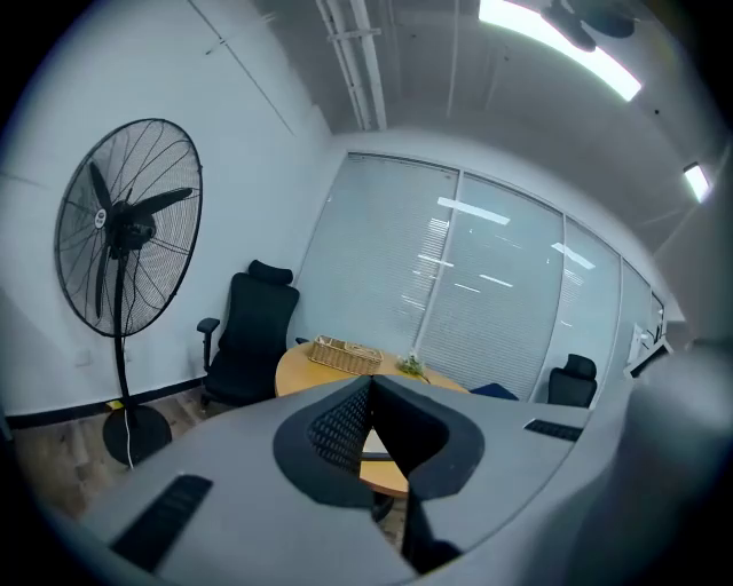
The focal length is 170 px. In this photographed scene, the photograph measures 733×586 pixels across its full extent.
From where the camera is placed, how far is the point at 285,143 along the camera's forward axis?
3.296 ft

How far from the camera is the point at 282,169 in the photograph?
1.090 m

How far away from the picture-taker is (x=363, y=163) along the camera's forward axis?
1380 mm

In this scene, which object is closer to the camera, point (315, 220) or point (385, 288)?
point (385, 288)

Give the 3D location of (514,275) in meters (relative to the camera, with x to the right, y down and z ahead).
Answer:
(1.114, -0.124, 1.077)

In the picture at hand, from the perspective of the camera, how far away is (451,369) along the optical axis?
1.103 metres

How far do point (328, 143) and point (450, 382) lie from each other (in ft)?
7.555

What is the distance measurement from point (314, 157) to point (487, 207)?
1.580m

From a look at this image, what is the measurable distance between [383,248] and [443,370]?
0.995 m

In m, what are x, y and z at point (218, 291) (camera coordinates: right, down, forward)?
(-1.000, -0.002, 0.944)

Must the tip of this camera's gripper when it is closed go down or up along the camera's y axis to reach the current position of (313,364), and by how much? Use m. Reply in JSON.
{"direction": "down", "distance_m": 0.240}

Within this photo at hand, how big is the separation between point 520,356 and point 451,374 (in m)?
0.571

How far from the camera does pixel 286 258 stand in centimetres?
137.1

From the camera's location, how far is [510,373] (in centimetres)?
101.2

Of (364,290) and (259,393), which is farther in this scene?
(364,290)

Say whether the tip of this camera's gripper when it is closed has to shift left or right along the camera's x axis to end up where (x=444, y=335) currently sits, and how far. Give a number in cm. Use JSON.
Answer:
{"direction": "right", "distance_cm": 53.5}

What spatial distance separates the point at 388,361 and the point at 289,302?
83.6 centimetres

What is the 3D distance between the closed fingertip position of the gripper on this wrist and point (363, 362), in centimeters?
62.6

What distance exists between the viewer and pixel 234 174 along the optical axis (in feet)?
2.549

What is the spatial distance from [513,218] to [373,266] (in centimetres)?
123.8

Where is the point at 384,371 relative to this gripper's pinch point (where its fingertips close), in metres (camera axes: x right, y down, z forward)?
(0.074, 0.345, 0.702)

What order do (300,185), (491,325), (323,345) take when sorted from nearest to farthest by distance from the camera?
(323,345)
(491,325)
(300,185)

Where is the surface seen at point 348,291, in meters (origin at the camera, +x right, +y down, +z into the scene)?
(-0.144, -0.002, 1.290)

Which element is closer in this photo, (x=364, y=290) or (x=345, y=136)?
(x=364, y=290)

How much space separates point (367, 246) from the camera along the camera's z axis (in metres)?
1.298

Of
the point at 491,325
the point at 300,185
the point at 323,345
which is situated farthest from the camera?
the point at 300,185

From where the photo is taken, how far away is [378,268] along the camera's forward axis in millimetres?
1267
